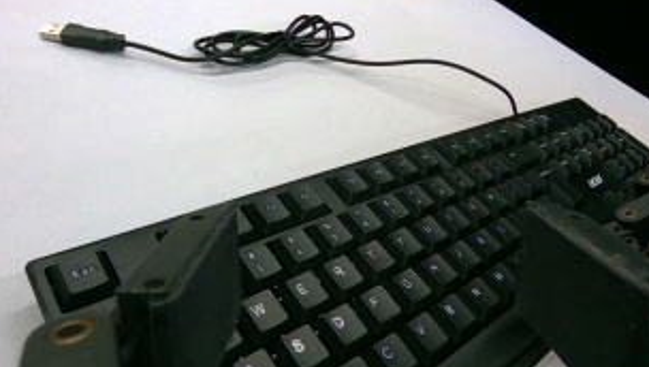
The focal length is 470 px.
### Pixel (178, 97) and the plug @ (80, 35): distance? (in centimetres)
7.0

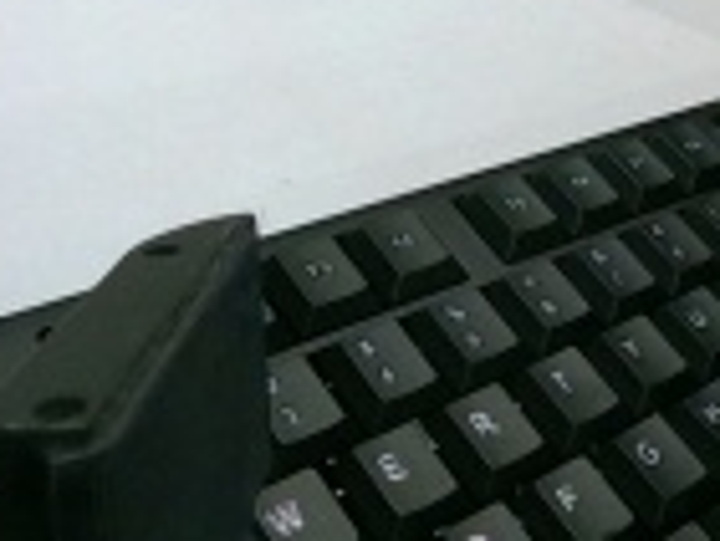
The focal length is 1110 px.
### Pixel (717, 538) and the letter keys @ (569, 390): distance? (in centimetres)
3.6

